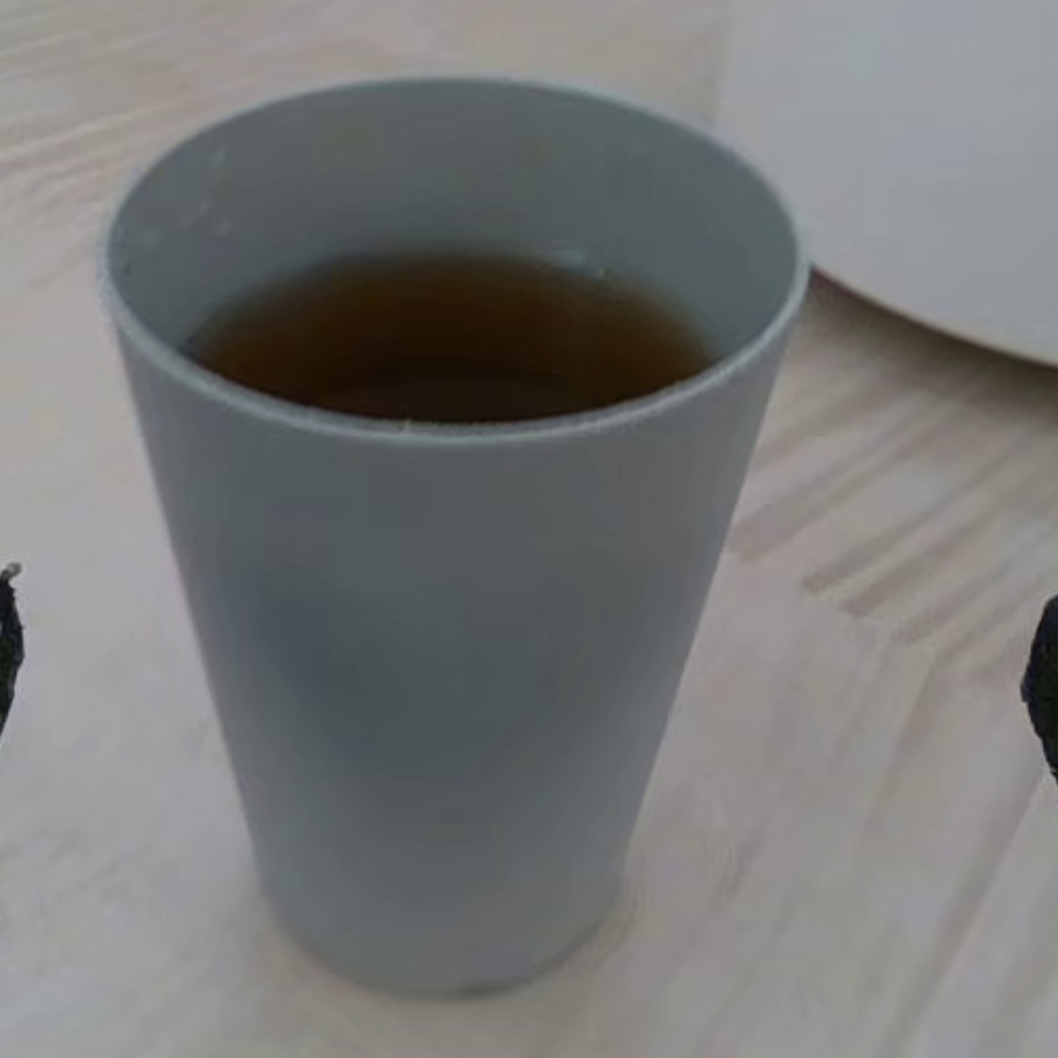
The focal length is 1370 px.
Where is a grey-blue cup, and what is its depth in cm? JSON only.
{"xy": [452, 530], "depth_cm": 14.7}
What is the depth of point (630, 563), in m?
0.158
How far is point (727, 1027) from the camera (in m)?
0.208
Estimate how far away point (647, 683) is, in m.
0.180
